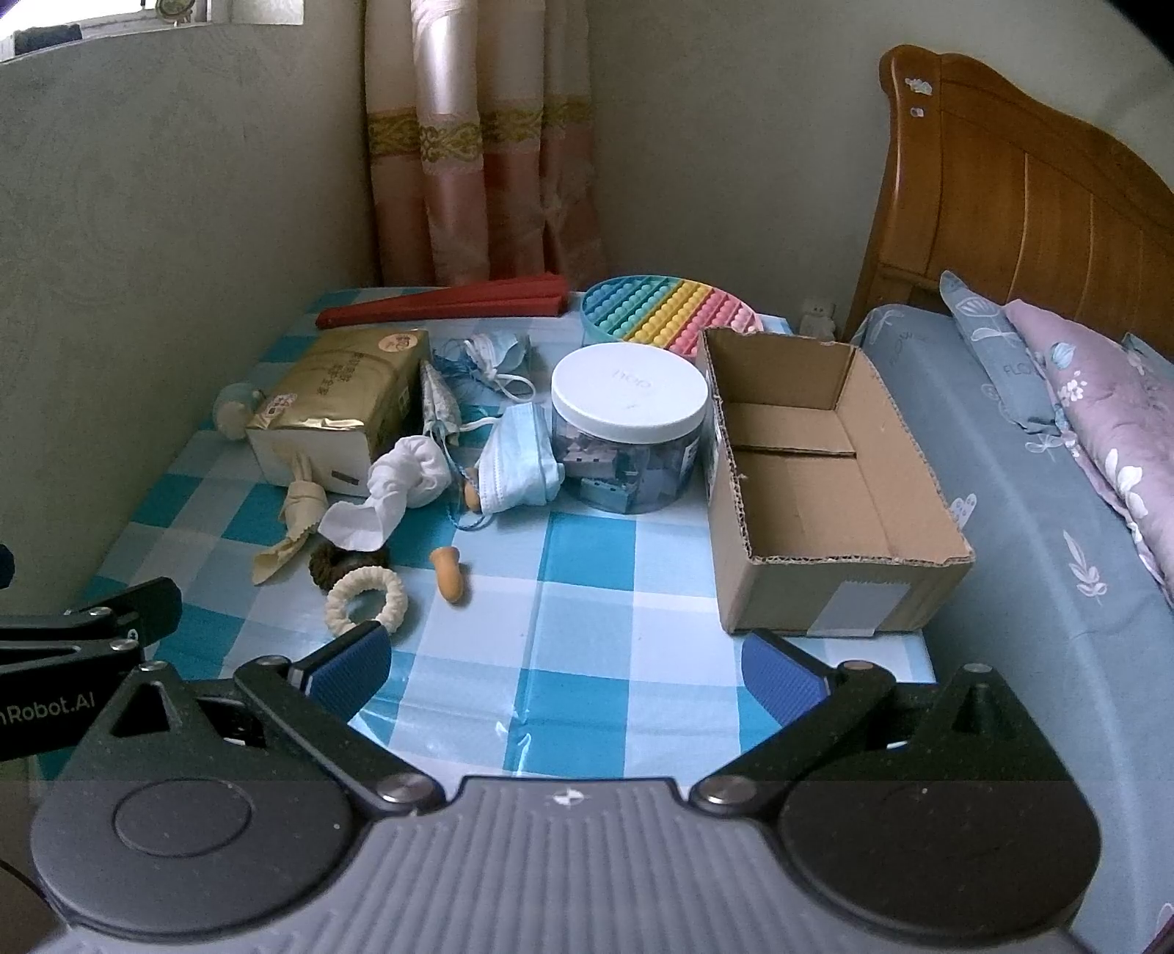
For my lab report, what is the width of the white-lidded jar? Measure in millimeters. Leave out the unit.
90
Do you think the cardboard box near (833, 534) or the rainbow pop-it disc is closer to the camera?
cardboard box
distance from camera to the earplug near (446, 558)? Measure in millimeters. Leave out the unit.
302
